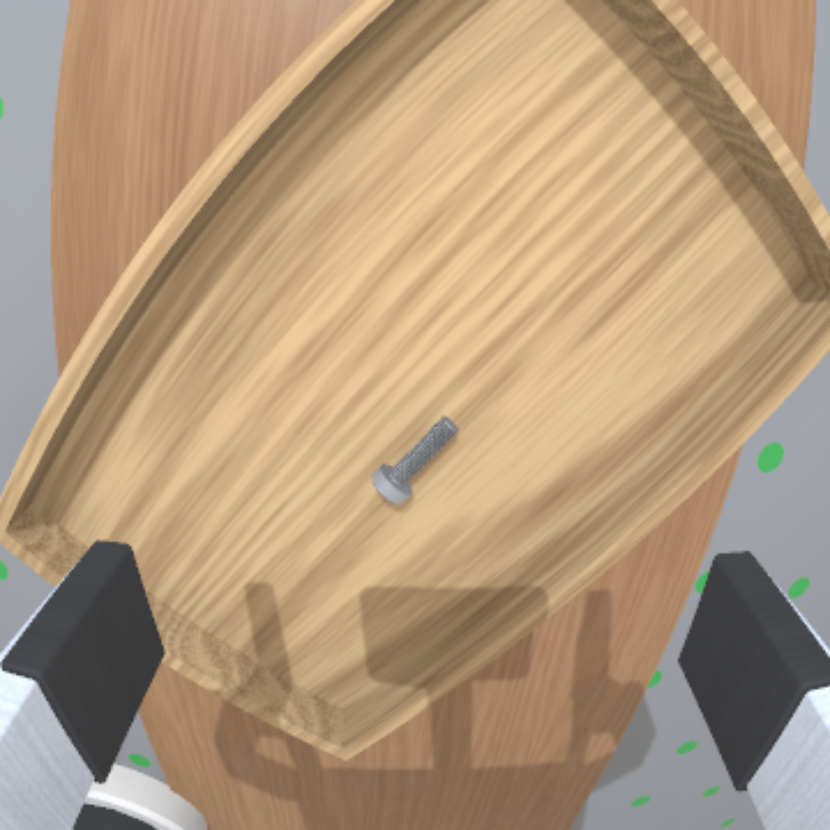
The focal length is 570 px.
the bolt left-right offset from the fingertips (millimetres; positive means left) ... +5
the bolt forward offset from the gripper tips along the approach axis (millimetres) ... 63
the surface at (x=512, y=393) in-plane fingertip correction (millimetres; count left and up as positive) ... -24, +14
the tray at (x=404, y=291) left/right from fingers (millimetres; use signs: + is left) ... +5
